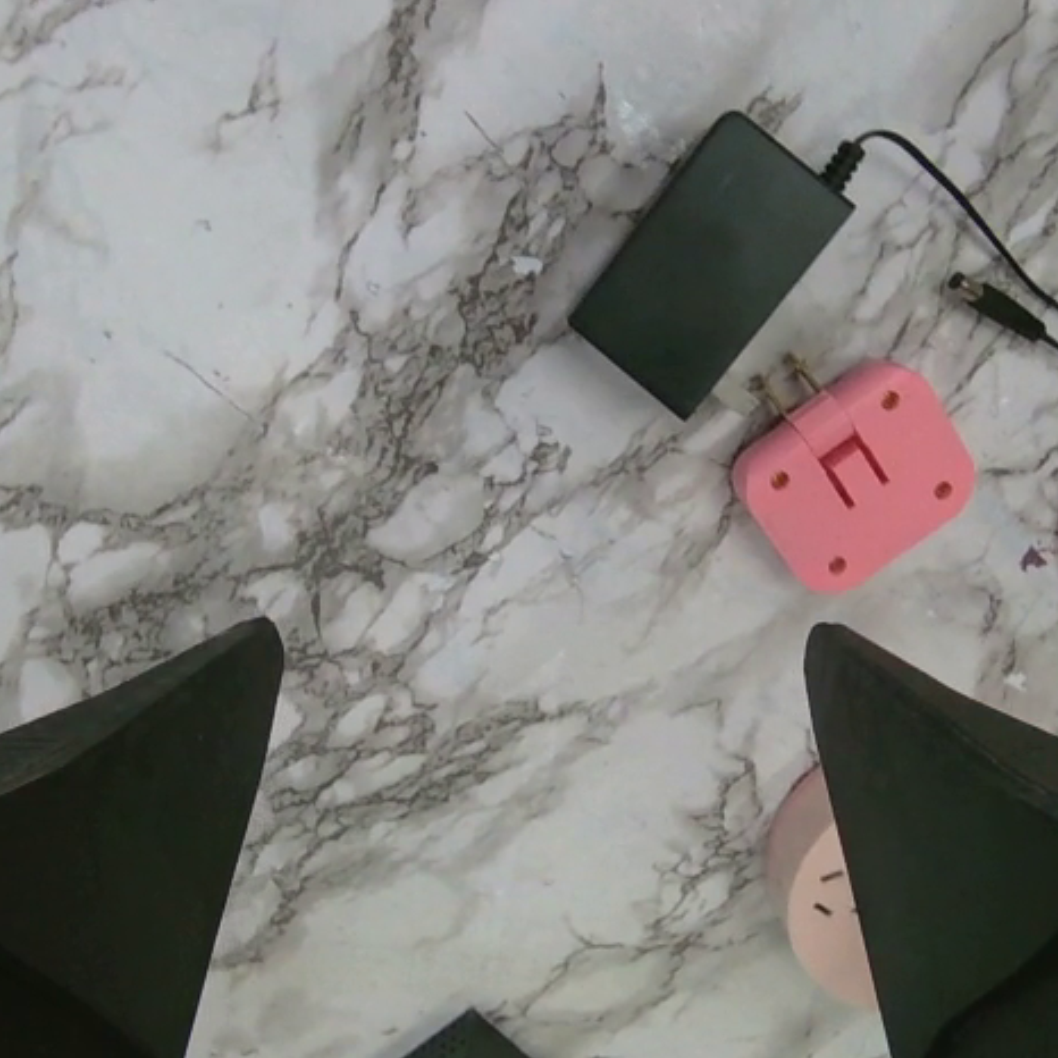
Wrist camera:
If the image is revealed gradually from the bottom up, which of the pink square plug or the black adapter appears last?

The black adapter

Scanning the photo from top to bottom, which of the pink round socket block located at <829, 916> or the black adapter would you reach first?

The black adapter

